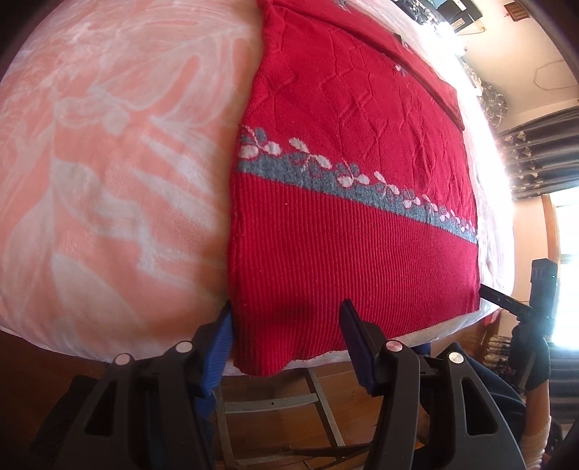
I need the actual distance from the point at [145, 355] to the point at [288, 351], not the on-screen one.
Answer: Approx. 0.083 metres.
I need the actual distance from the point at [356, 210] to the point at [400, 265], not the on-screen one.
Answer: Approx. 0.063 metres.
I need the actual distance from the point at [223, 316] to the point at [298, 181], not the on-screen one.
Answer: Approx. 0.090 metres.
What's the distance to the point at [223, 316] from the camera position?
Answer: Approx. 0.098 metres.
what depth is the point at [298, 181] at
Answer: Approx. 0.134 metres.
